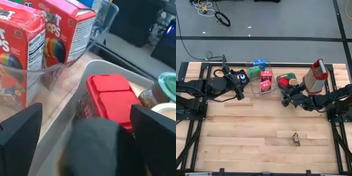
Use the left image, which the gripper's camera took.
Query: How close are the fingertips to the dark jar seen at column 97, row 147, distance-wise? Use centimetres.
Result: 2.3
